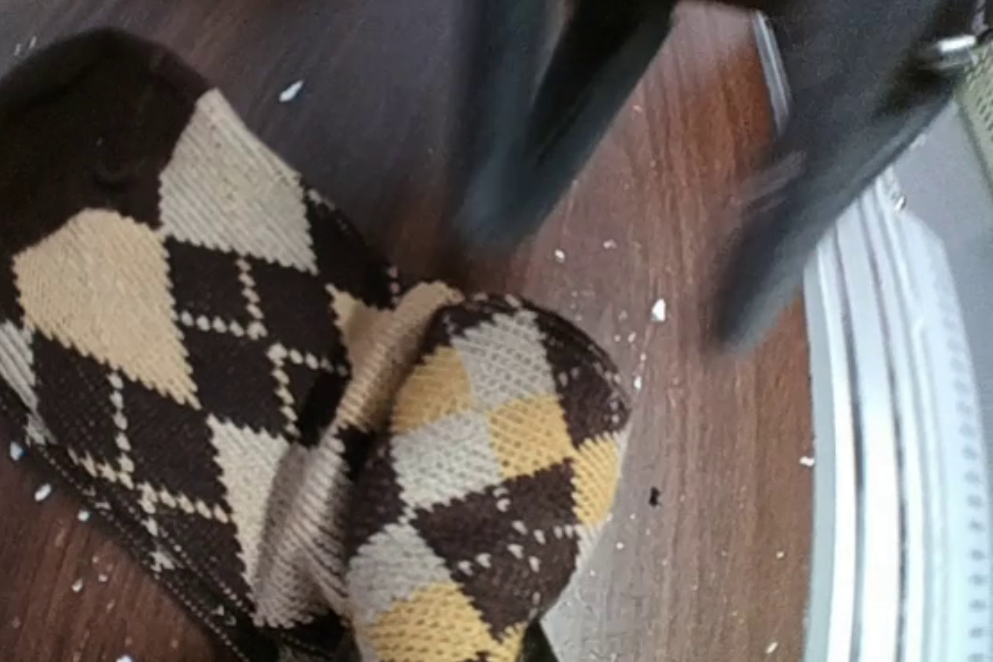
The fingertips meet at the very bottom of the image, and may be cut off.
1. how do i move the hand so it points straight at the cloth seen at 335,448, left/right and up/down
Report lengths in m. Digits only. Count right and up as positive.
-0.017, 0.030
2. In gripper-forward terms, how far away is the cloth seen at 335,448 from the tips, in m? Digits only.
0.014
